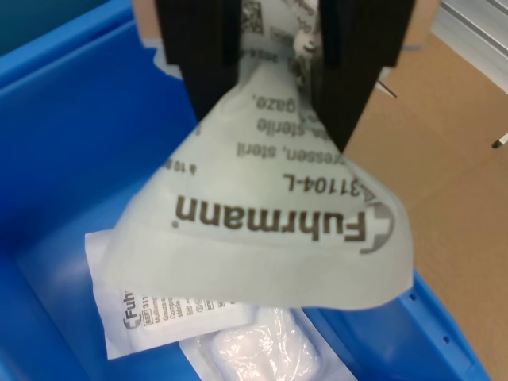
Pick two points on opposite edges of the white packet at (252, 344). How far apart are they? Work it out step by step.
Physical size ≈ 8.2 cm
Edges: (180, 344), (327, 344)
Size in the image = 327 - 180 = 147 px
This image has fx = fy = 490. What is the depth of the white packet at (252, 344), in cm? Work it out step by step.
Depth = focal length · physical size / size in the image = 490 · 8.2 / 147 = 27.3 cm
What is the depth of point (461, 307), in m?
0.31
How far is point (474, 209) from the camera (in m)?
0.35
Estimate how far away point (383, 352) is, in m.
0.23
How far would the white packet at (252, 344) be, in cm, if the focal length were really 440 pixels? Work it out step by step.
Depth = focal length · physical size / size in the image = 440 · 8.2 / 147 = 24.5 cm
